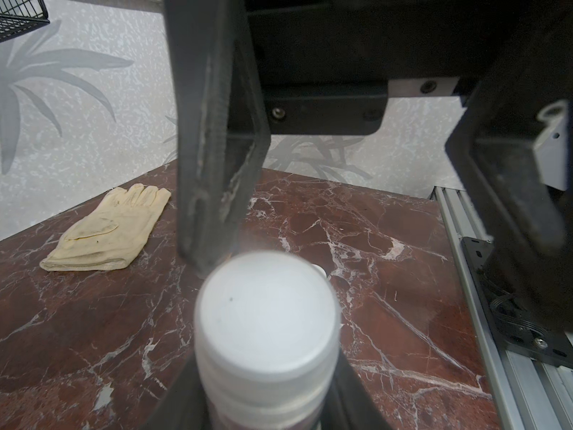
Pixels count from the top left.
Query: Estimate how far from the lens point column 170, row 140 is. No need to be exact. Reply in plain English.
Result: It's roughly 29 inches from the lens.
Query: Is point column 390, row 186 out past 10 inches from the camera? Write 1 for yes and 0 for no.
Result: 1
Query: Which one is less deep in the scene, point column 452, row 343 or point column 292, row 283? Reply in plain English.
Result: That would be point column 292, row 283.
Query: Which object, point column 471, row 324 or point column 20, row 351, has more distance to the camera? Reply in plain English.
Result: That's point column 471, row 324.
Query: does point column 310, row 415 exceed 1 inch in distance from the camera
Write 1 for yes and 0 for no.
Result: 1
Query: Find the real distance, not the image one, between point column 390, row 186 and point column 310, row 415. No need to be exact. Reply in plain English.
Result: Straight line: 27 inches.
